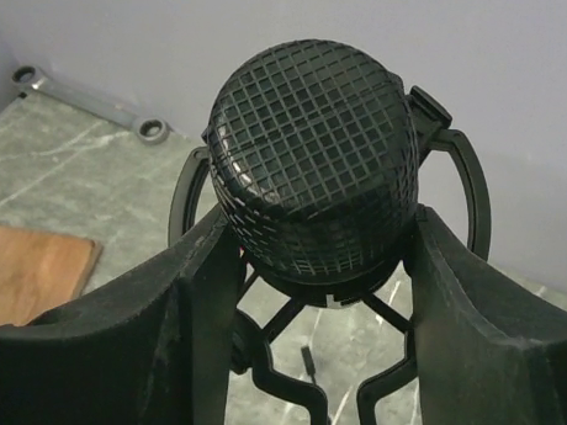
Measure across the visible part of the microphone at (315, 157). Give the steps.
Actual size ≈ 6.1 cm
Edges: (279, 44), (360, 298)
Size in pixels = √((360 - 279)² + (298 - 44)²) = 267 px
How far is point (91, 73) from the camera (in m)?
0.614
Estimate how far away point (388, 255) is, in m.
0.121
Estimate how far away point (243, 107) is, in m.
0.111
